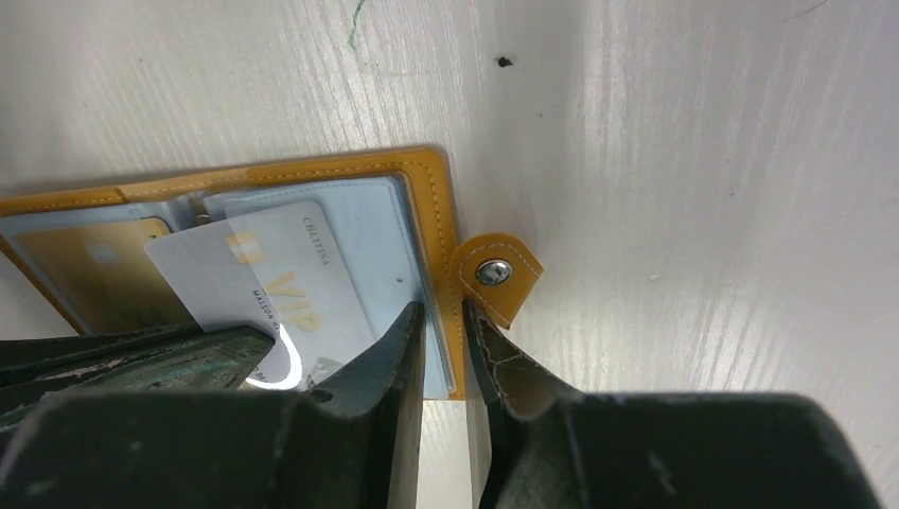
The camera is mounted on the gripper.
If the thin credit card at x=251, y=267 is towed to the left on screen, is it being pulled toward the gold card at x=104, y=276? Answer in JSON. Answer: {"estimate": "yes"}
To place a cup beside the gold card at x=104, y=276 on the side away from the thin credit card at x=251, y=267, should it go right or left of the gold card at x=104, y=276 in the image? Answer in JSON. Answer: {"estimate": "left"}
